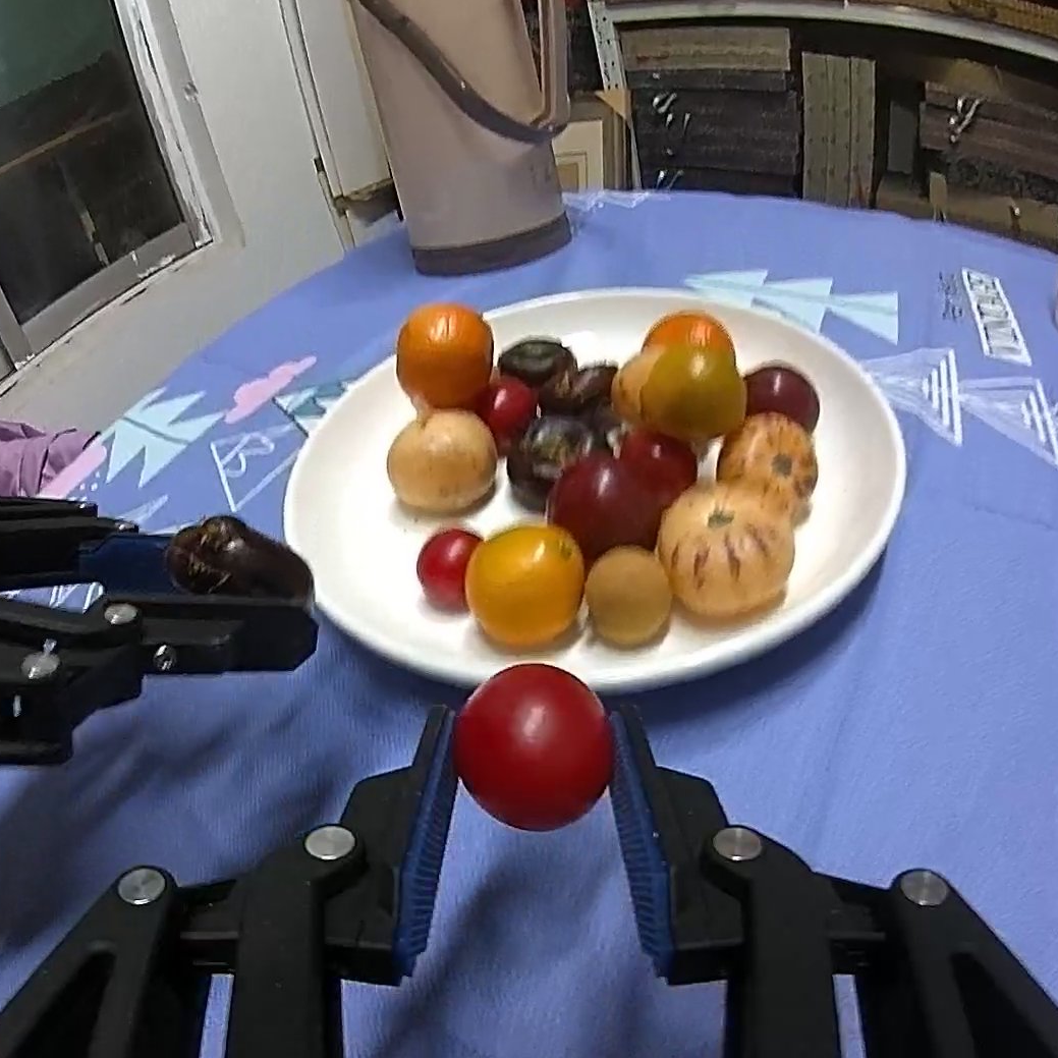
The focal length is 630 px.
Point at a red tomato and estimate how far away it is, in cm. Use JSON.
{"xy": [530, 735], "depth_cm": 10.5}
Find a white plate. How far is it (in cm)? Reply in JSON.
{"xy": [360, 542], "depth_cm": 25.4}
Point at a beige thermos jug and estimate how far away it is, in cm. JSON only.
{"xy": [467, 110], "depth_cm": 39.5}
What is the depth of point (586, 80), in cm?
114.3
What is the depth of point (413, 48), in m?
0.362
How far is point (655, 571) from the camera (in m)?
0.186
